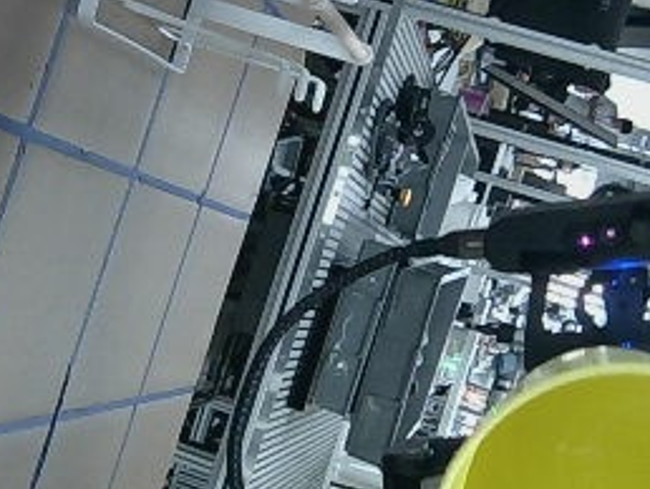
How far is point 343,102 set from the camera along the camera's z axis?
202.4cm

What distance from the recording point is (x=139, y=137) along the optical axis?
3.517 ft

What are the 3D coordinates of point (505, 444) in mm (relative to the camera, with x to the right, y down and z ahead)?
(40, 44, 259)

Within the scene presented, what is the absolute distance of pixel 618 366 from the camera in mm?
241

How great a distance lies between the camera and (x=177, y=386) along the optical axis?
147.1 centimetres

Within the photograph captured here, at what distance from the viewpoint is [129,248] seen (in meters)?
1.138

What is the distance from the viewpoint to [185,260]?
1328mm

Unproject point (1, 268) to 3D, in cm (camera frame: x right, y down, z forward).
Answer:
(-24.5, 1.8, 87.9)

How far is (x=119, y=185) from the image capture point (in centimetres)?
106.2

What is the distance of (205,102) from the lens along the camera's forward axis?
1216 mm

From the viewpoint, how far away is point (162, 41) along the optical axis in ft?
3.436

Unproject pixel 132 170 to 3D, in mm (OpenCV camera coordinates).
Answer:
(-179, -69, 1079)
